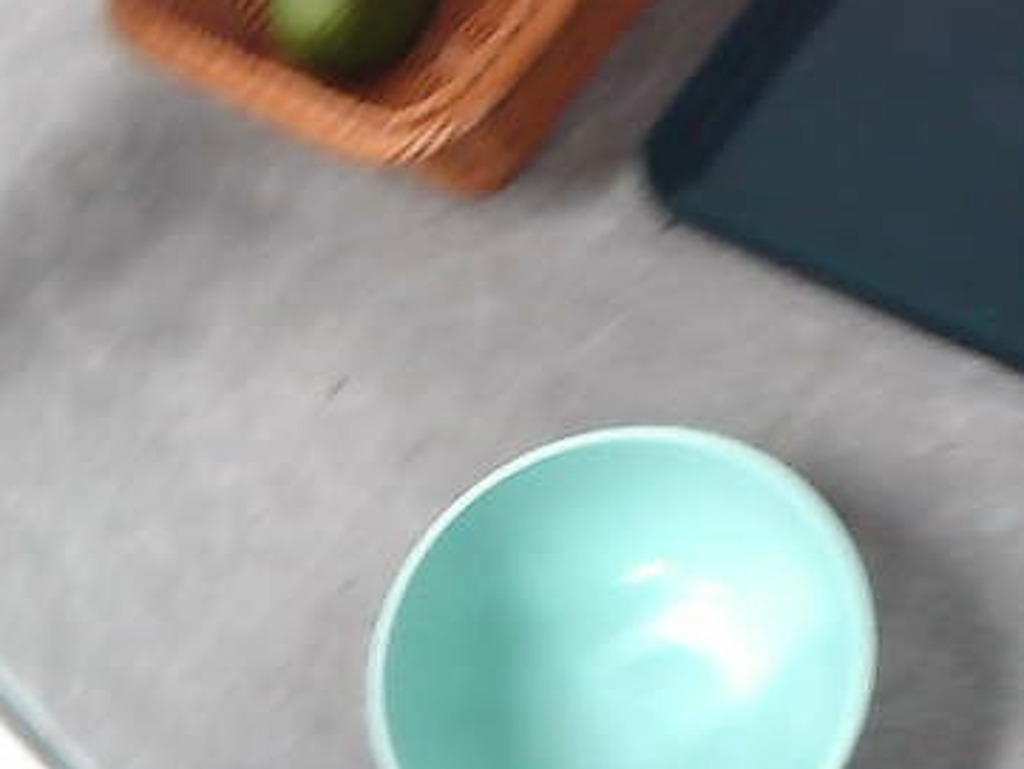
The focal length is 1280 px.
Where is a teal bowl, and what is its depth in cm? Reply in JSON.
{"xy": [628, 634], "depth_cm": 35.2}
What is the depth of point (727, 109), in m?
0.415
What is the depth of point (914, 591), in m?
0.333
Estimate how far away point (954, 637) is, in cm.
32.4
